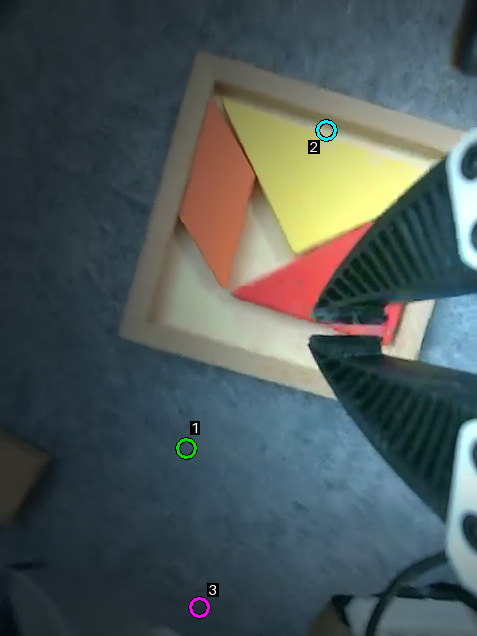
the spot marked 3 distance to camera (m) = 0.208
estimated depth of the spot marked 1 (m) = 0.203
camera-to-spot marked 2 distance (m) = 0.195
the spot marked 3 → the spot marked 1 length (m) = 0.074
